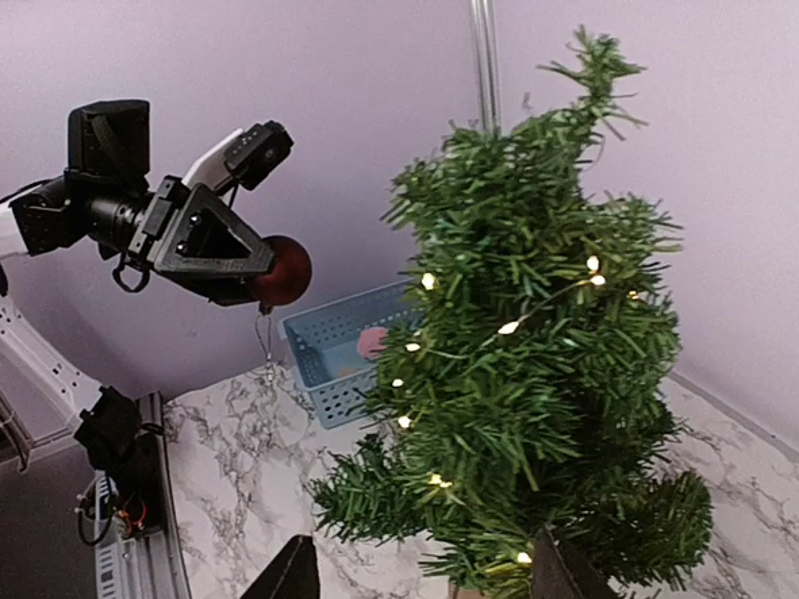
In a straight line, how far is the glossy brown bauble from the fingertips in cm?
Roughly 24.0cm.
